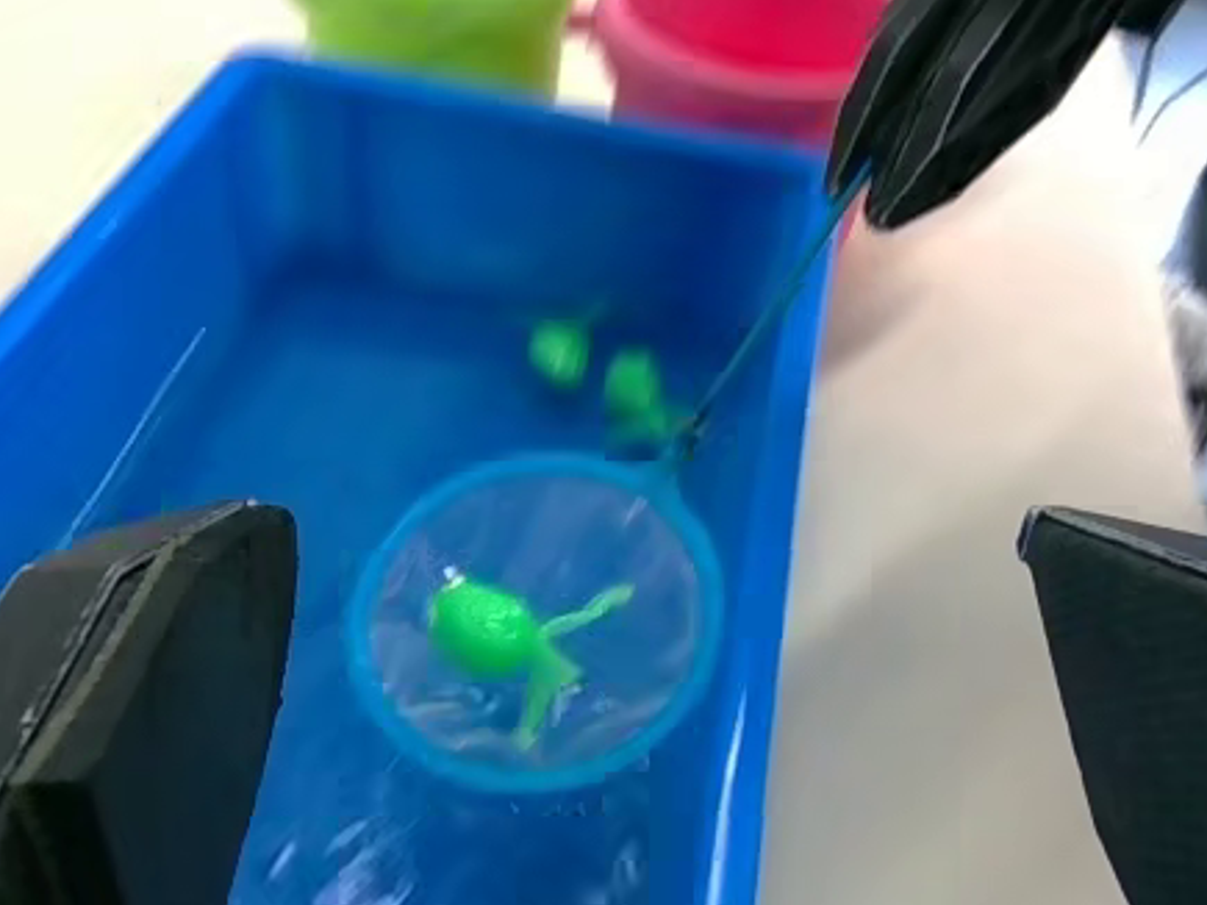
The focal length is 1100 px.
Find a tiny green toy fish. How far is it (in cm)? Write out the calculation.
Location: (484, 628)
Edge pixels: (446, 586), (578, 668)
Size in the image = √((578 - 446)² + (668 - 586)²) = 155 px
True size ≈ 3.4 cm
Distance from the camera = focal length · true size / size in the image = 1100 · 3.4 / 155 = 24.1 cm
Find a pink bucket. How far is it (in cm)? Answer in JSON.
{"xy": [736, 37], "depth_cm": 38.7}
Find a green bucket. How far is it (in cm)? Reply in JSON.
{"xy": [467, 4], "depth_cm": 34.1}
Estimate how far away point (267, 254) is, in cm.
35.3
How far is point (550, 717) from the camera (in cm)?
23.5
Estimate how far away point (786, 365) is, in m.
0.271
